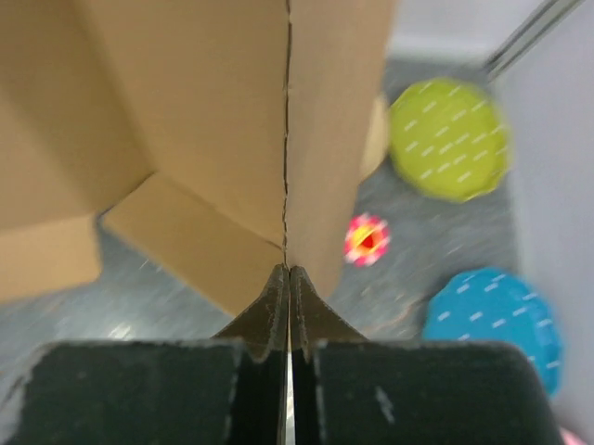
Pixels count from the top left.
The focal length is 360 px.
Depth comparison of the point at x=562, y=54 and the point at x=231, y=120: the farther is the point at x=562, y=54.
Between the point at x=241, y=217 and the point at x=342, y=285, the lens is nearest to the point at x=241, y=217.
Looking through the camera, the point at x=29, y=335 is about 42.1 centimeters away.
In camera coordinates, the point at x=388, y=194 has a depth of 52.9 centimeters.
Going straight from the point at x=15, y=186 to the point at x=388, y=194 covers 43.3 centimeters.
As the crow flies, the point at x=231, y=120 to the point at x=342, y=285 is 32.6 centimeters.
